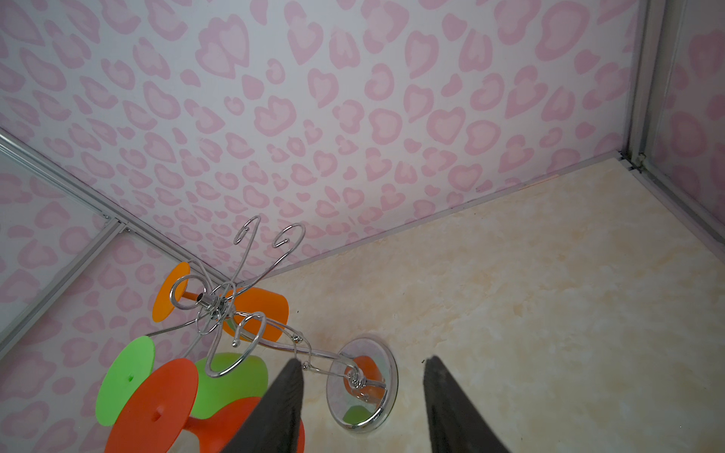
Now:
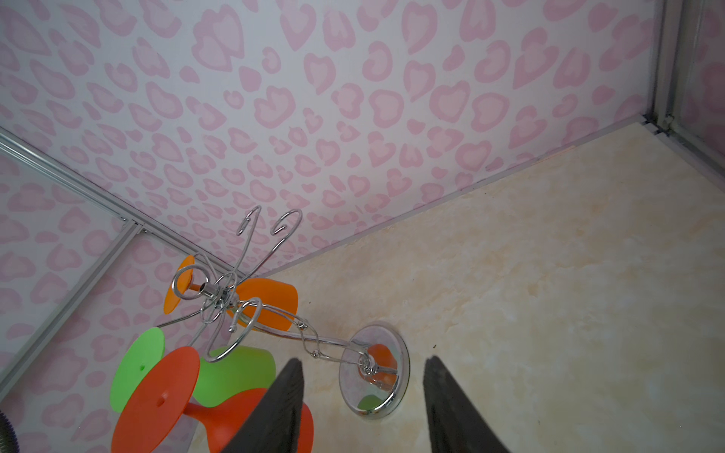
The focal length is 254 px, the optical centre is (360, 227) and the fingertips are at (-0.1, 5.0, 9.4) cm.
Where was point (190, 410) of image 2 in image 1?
[188, 424]
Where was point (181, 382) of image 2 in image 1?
[178, 397]
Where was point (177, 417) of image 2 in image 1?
[177, 433]
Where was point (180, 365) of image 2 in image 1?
[176, 379]
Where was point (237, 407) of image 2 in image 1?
[230, 418]
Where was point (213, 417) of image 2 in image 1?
[207, 429]
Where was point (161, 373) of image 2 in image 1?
[155, 386]
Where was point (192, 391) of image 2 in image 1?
[191, 406]
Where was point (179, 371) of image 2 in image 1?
[176, 384]
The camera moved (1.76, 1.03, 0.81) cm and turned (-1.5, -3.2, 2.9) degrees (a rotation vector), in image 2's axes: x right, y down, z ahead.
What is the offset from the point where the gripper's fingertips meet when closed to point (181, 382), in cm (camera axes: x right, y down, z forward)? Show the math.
In image 1: (178, 397)
Lens distortion: small
Without the rotation = (178, 397) rotated by (1.5, 3.2, -2.9) degrees = (210, 390)
Disparity in x = 210 - 181 = 29 px
Pixels from centre = 210 - 360 = -150 px
Depth = (focal length * move right - pixels from centre * move ahead) / disparity = (254 * 1.76 - (-150) * 0.81) / 29 = (447.04 - (-121.5)) / 29 = 568.54 / 29 = 19.6 cm
Right of the camera ≈ -13.9 cm
Down from the camera ≈ 11.2 cm
From the fingertips = (right, down, depth) - fingertips = (-13.9, 11.2, 19.6) - (-0.1, 5.0, 9.4) = (-13.8, 6.2, 10.2) cm
Would closing now pinch that exact spot? no
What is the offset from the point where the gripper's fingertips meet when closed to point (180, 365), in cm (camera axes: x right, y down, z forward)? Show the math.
In image 1: (176, 379)
Lens distortion: small
Without the rotation = (176, 379) rotated by (1.5, 3.2, -2.9) degrees = (207, 373)
Disparity in x = 207 - 180 = 27 px
Pixels from centre = 207 - 360 = -153 px
Depth = (focal length * move right - pixels from centre * move ahead) / disparity = (254 * 1.76 - (-153) * 0.81) / 27 = (447.04 - (-123.93)) / 27 = 570.97 / 27 = 21.1 cm
Right of the camera ≈ -15.0 cm
Down from the camera ≈ 10.8 cm
From the fingertips = (right, down, depth) - fingertips = (-15.0, 10.8, 21.1) - (-0.1, 5.0, 9.4) = (-14.9, 5.8, 11.7) cm
Would closing now pinch that exact spot? no
